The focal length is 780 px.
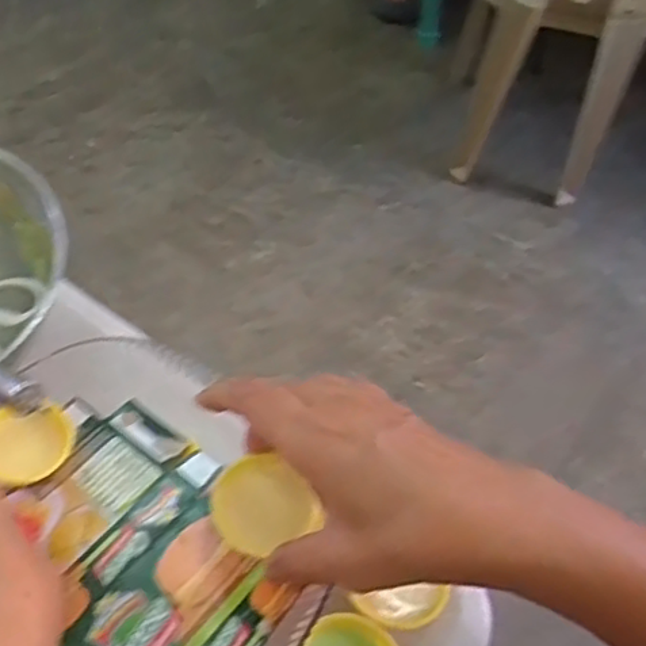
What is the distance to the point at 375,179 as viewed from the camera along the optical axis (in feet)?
5.63

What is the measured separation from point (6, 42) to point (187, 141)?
1.996ft

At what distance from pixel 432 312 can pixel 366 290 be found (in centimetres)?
14.5

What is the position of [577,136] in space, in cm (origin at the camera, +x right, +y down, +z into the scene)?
(54.4, -40.4, 178.4)

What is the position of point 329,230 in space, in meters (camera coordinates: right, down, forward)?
(0.011, -0.206, 1.775)

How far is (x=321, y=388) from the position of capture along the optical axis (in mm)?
368

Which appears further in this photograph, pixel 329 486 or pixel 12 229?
pixel 12 229

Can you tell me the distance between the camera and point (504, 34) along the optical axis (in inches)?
66.96

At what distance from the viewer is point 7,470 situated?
432mm

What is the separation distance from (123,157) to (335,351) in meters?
0.73

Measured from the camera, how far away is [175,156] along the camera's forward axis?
184.5cm

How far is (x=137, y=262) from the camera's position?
1.49 metres

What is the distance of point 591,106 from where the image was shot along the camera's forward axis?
173.3cm

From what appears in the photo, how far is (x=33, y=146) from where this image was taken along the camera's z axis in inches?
69.94

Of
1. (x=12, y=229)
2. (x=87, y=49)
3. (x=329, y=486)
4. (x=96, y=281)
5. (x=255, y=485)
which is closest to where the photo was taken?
(x=329, y=486)

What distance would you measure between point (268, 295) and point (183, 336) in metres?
0.19

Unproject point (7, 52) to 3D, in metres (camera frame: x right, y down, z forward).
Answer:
(-0.830, -0.713, 1.992)

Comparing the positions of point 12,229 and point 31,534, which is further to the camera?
point 12,229

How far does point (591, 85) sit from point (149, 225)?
95.2 cm

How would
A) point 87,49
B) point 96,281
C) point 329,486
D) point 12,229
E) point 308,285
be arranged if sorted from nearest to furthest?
point 329,486 < point 12,229 < point 96,281 < point 308,285 < point 87,49

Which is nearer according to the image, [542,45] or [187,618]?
[187,618]

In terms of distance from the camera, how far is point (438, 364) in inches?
58.93

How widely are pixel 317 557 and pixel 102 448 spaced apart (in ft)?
0.60
